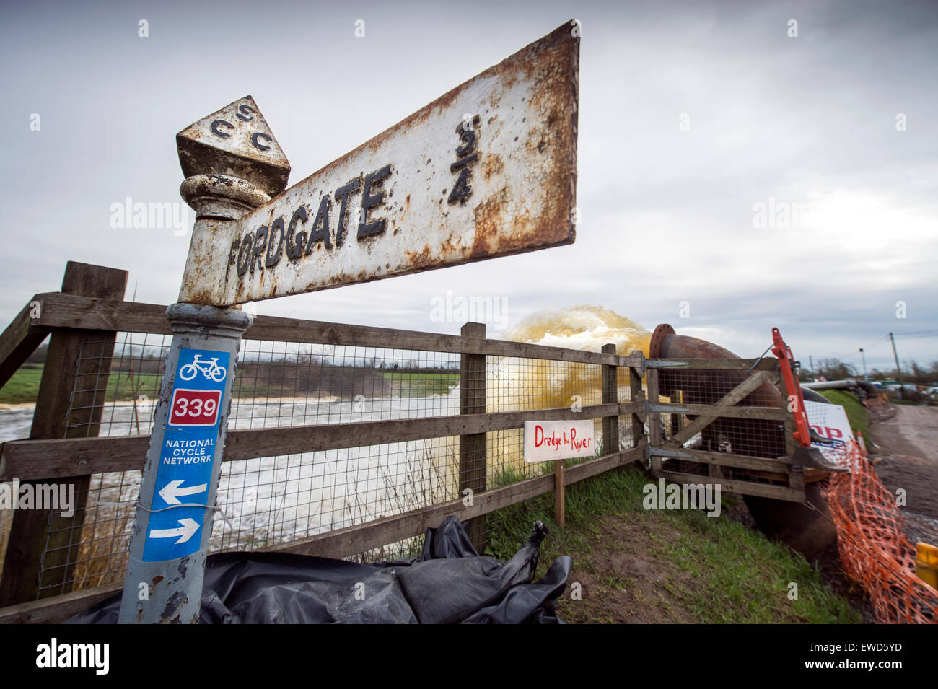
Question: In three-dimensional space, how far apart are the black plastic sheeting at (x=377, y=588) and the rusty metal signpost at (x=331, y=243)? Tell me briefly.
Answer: Just about 110.1 cm.

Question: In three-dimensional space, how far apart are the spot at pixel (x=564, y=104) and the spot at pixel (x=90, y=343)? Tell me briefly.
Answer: Just about 151.3 cm.

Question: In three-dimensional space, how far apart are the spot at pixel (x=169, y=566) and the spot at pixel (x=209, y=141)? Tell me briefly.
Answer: Just about 96.5 cm.

